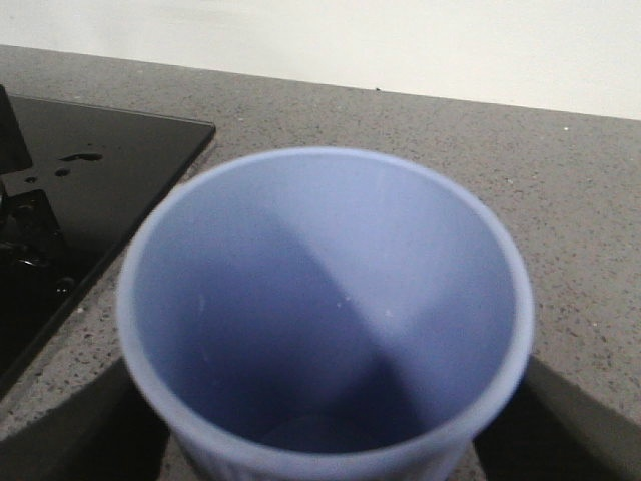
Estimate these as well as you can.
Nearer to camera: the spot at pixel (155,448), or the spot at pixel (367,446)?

spot at pixel (155,448)

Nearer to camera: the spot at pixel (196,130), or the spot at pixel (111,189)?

spot at pixel (111,189)

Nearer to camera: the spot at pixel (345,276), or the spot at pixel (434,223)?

spot at pixel (434,223)

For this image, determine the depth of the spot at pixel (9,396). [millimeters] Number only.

188

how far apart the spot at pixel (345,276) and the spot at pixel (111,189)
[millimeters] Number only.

200

